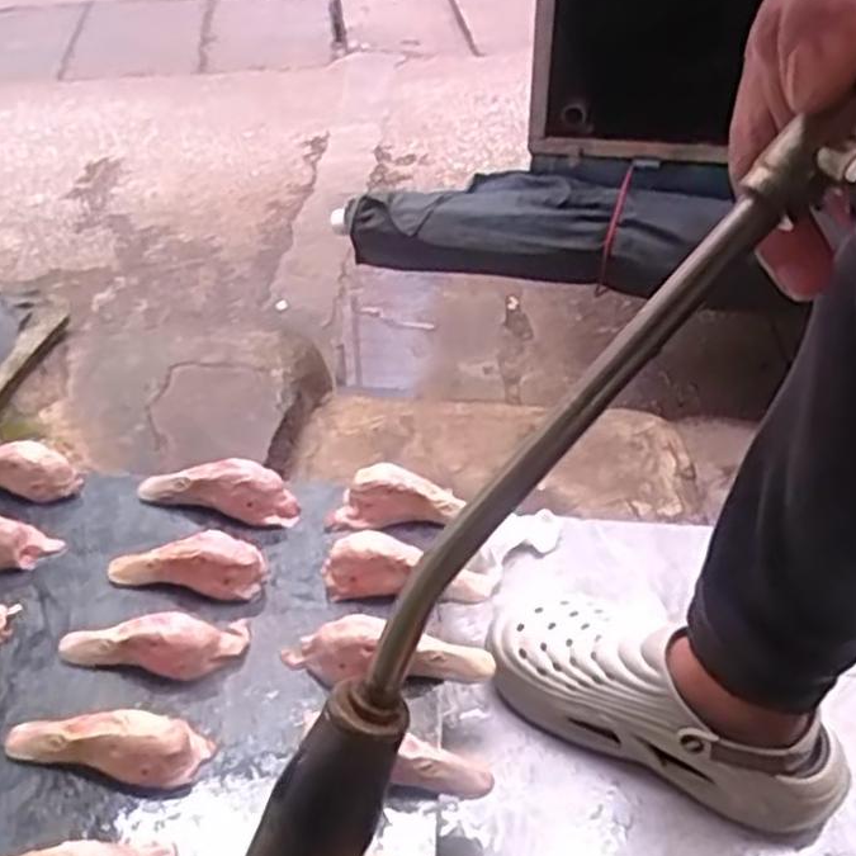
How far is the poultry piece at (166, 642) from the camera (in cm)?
69.4
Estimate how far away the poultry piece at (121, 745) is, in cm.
63.4
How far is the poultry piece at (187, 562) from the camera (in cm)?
75.7
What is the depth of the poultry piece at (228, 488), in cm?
81.2
